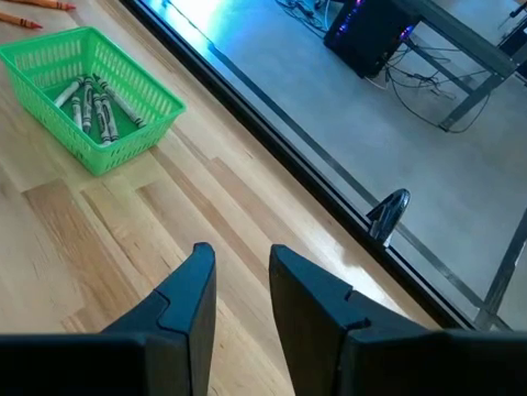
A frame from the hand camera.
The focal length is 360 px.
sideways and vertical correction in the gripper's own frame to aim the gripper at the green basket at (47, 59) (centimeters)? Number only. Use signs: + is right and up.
[-18.4, 6.0]
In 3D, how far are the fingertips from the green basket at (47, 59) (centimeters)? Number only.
35.5
